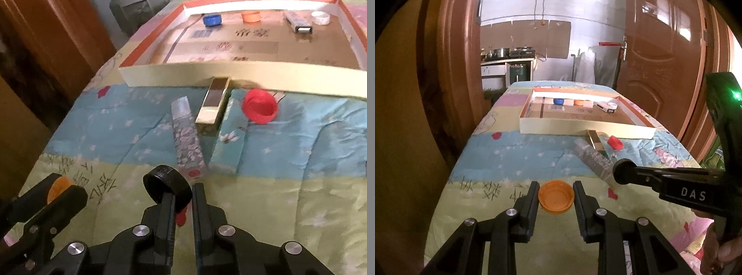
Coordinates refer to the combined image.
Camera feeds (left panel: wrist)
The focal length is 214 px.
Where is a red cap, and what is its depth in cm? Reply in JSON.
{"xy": [259, 106], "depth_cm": 17.0}
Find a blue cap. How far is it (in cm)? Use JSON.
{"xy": [212, 20], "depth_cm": 29.7}
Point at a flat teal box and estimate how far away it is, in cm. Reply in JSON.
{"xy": [227, 142], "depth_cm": 16.1}
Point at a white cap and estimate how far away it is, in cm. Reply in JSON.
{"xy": [321, 17], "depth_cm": 23.2}
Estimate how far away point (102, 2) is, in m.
2.26
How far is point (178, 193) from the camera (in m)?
0.11
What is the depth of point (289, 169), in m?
0.14
